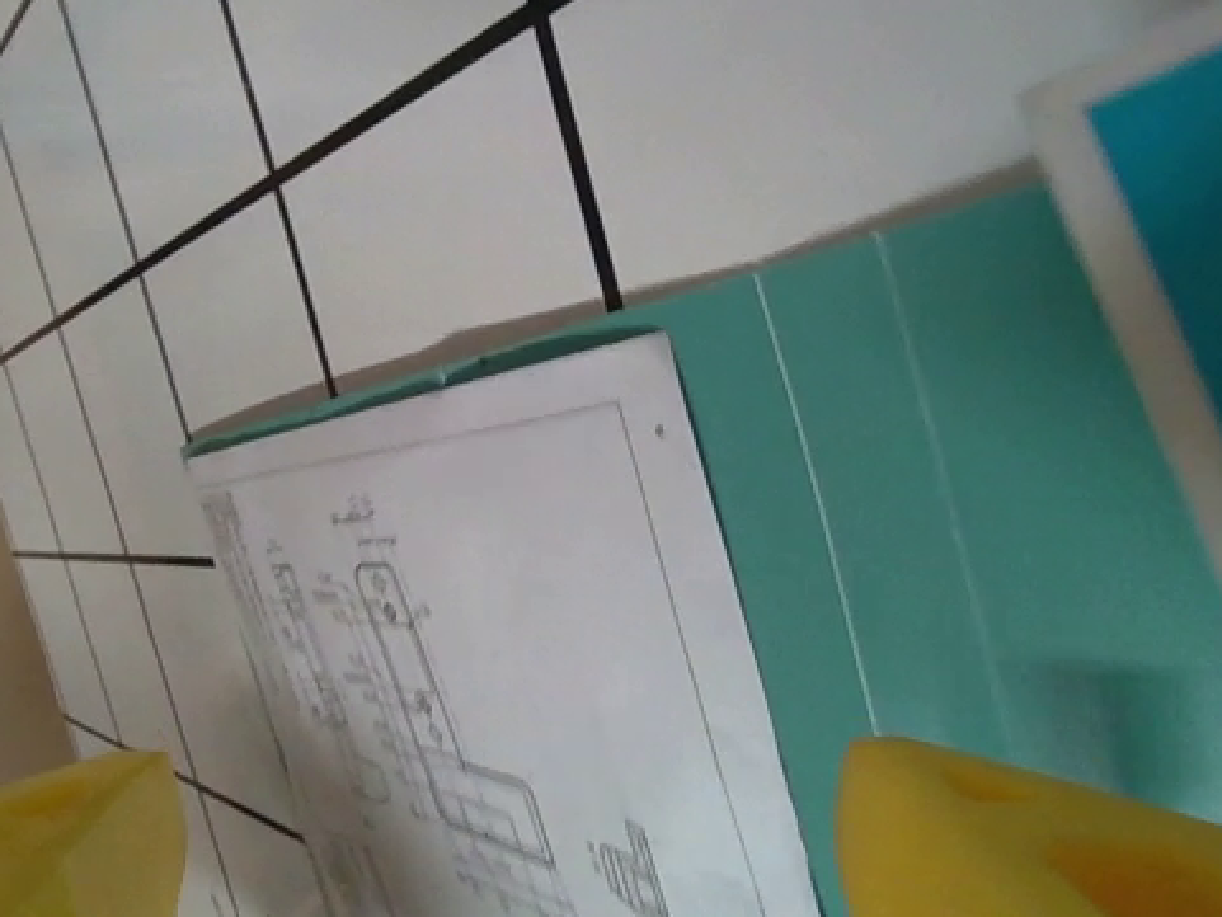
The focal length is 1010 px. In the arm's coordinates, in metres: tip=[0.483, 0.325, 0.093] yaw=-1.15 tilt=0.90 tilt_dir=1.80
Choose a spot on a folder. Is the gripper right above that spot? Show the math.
Folder: pixel (865, 496)
Where the gripper would land: (917, 567)
Error right in the picture ≈ -0.007 m
Error up in the picture ≈ 0.008 m
Picture right, in the arm's axes = (cos(yaw), sin(yaw)) = (cos(-1.15), sin(-1.15)) = (0.408, -0.913)
Picture up, in the arm's axes = (-sin(yaw), cos(yaw)) = (0.913, 0.408)
Move = error right × picture right + error up × picture up = -0.007 × (0.408, -0.913) + 0.008 × (0.913, 0.408) = (0.004, 0.010) m
Target = tip + move = (0.483, 0.325) + (0.004, 0.010) = (0.487, 0.335) m
Distance to move = √(0.004² + 0.010²) = 0.011 m
Lined up (within 0.02 m)? 0.011 < 0.02, so yes
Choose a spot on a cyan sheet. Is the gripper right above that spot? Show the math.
Cyan sheet: pixel (1220, 240)
Where the gripper would land: (917, 567)
Error right in the picture ≈ 0.029 m
Error up in the picture ≈ 0.047 m
Picture right, in the arm's axes = (cos(yaw), sin(yaw)) = (cos(-1.15), sin(-1.15)) = (0.408, -0.913)
Picture up, in the arm's axes = (-sin(yaw), cos(yaw)) = (0.913, 0.408)
Move = error right × picture right + error up × picture up = 0.029 × (0.408, -0.913) + 0.047 × (0.913, 0.408) = (0.055, -0.007) m
Target = tip + move = (0.483, 0.325) + (0.055, -0.007) = (0.538, 0.318) m
Distance to move = √(0.055² + (-0.007)²) = 0.055 m
Lined up (within 0.02 m)? 0.055 ≥ 0.02, so no
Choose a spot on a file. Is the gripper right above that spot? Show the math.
File: pixel (509, 750)
Where the gripper would land: (917, 567)
Error right in the picture ≈ -0.086 m
Error up in the picture ≈ -0.077 m
Picture right, in the arm's axes = (cos(yaw), sin(yaw)) = (cos(-1.15), sin(-1.15)) = (0.408, -0.913)
Picture up, in the arm's axes = (-sin(yaw), cos(yaw)) = (0.913, 0.408)
Move = error right × picture right + error up × picture up = -0.086 × (0.408, -0.913) + (-0.077) × (0.913, 0.408) = (-0.105, 0.047) m
Target = tip + move = (0.483, 0.325) + (-0.105, 0.047) = (0.378, 0.372) m
Distance to move = √((-0.105)² + 0.047²) = 0.115 m
Lined up (within 0.02 m)? 0.115 ≥ 0.02, so no
